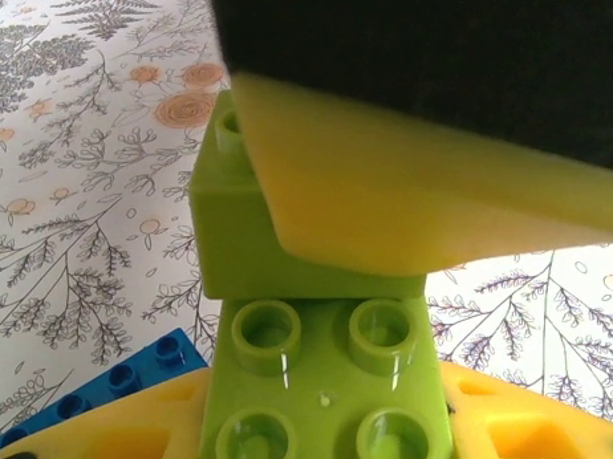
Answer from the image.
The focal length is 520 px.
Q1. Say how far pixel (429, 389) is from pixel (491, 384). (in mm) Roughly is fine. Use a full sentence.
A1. A straight line from pixel (429, 389) to pixel (491, 384) would be 20 mm long.

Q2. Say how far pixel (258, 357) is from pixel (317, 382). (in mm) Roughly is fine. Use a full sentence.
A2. A straight line from pixel (258, 357) to pixel (317, 382) would be 9 mm long.

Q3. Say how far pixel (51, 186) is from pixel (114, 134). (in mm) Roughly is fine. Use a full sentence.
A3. A straight line from pixel (51, 186) to pixel (114, 134) would be 48 mm long.

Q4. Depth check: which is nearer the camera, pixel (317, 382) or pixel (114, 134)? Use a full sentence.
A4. In this photo, of pixel (317, 382) and pixel (114, 134), the one closer to the camera is pixel (317, 382).

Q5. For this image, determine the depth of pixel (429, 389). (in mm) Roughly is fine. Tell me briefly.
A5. The distance from the camera to pixel (429, 389) is 67 mm.

